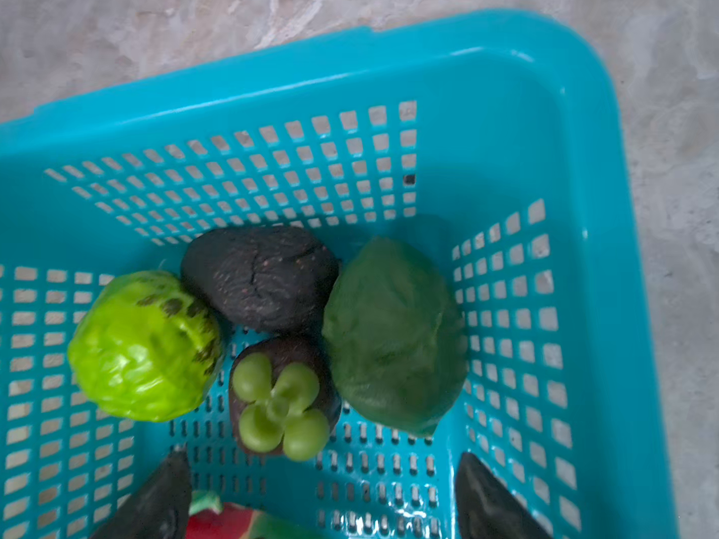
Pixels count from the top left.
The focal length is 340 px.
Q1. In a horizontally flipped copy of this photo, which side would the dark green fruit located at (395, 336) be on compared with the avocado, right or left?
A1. left

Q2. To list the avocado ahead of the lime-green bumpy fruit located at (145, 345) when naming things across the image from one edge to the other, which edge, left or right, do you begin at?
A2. right

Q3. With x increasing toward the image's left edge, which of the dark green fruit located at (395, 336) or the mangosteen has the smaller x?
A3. the dark green fruit

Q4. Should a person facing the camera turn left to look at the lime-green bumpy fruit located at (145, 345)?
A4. no

